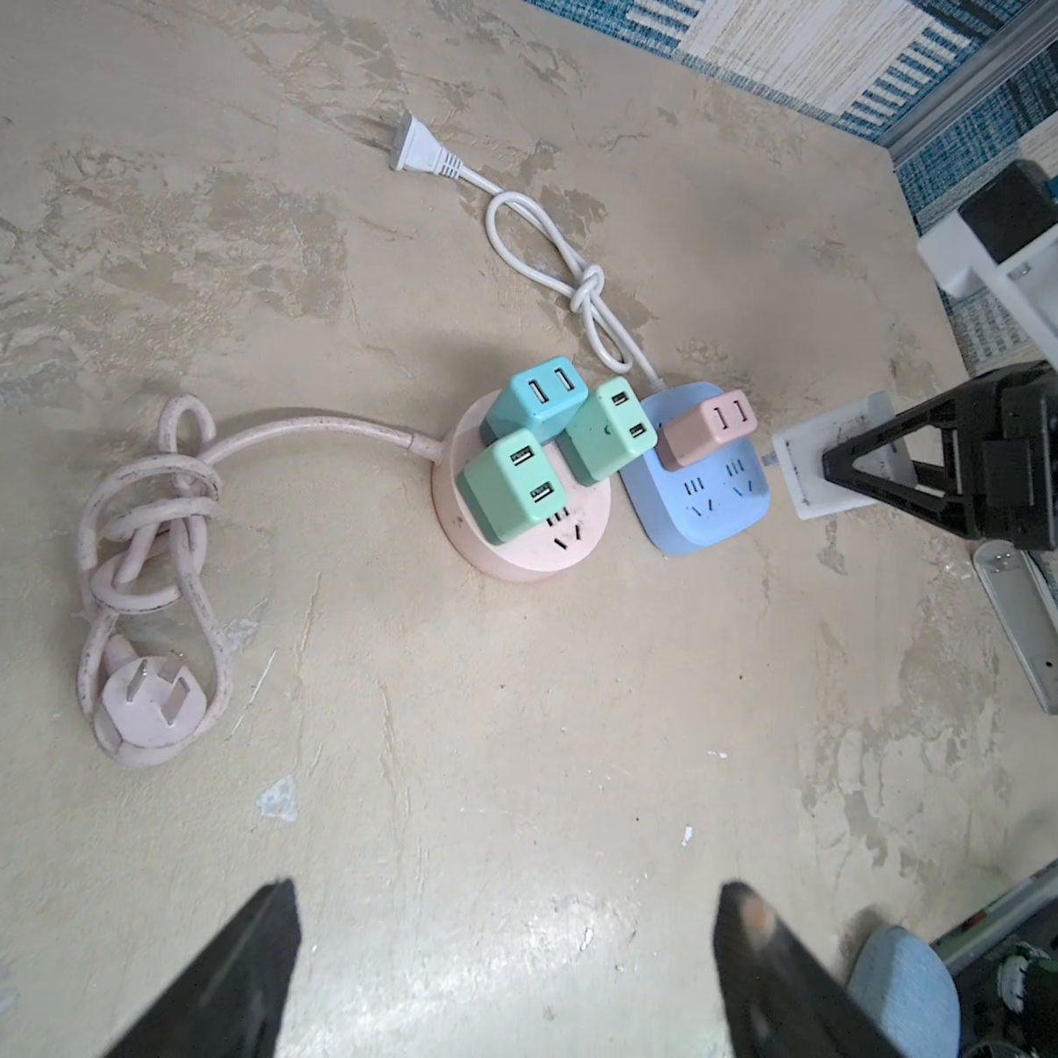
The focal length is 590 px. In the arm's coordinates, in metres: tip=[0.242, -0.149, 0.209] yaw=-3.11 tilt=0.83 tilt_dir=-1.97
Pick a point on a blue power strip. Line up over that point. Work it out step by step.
Blue power strip: at (696, 504)
Spot straight below the gripper: (315, 748)
Error right in the image ≈ 0.217 m
Error up in the image ≈ 0.127 m
Image right, in the arm's axes = (cos(yaw), sin(yaw)) = (cos(-3.11), sin(-3.11)) = (-1.000, -0.032)
Image up, in the arm's axes = (-sin(yaw), cos(yaw)) = (0.032, -1.000)
Move = error right × image right + error up × image up = 0.217 × (-1.000, -0.032) + 0.127 × (0.032, -1.000) = (-0.213, -0.134) m
Goal = tip + move = (0.242, -0.149) + (-0.213, -0.134) = (0.029, -0.283) m
Distance to move = √((-0.213)² + (-0.134)²) = 0.252 m
Lined up before the move (within 0.02 m)? 0.252 ≥ 0.02, so no
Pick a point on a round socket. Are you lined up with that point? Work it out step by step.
Round socket: at (555, 545)
Spot straight below the gripper: (315, 748)
Error right in the image ≈ 0.114 m
Error up in the image ≈ 0.093 m
Image right, in the arm's axes = (cos(yaw), sin(yaw)) = (cos(-3.11), sin(-3.11)) = (-1.000, -0.032)
Image up, in the arm's axes = (-sin(yaw), cos(yaw)) = (0.032, -1.000)
Move = error right × image right + error up × image up = 0.114 × (-1.000, -0.032) + 0.093 × (0.032, -1.000) = (-0.111, -0.097) m
Goal = tip + move = (0.242, -0.149) + (-0.111, -0.097) = (0.131, -0.246) m
Distance to move = √((-0.111)² + (-0.097)²) = 0.147 m
Lined up (within 0.02 m)? 0.147 ≥ 0.02, so no
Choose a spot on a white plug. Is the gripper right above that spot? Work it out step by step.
White plug: at (150, 711)
Spot straight below the gripper: (315, 748)
Error right in the image ≈ -0.064 m
Error up in the image ≈ 0.018 m
Image right, in the arm's axes = (cos(yaw), sin(yaw)) = (cos(-3.11), sin(-3.11)) = (-1.000, -0.032)
Image up, in the arm's axes = (-sin(yaw), cos(yaw)) = (0.032, -1.000)
Move = error right × image right + error up × image up = -0.064 × (-1.000, -0.032) + 0.018 × (0.032, -1.000) = (0.065, -0.016) m
Goal = tip + move = (0.242, -0.149) + (0.065, -0.016) = (0.307, -0.165) m
Distance to move = √(0.065² + (-0.016)²) = 0.067 m
Lined up (within 0.02 m)? 0.067 ≥ 0.02, so no
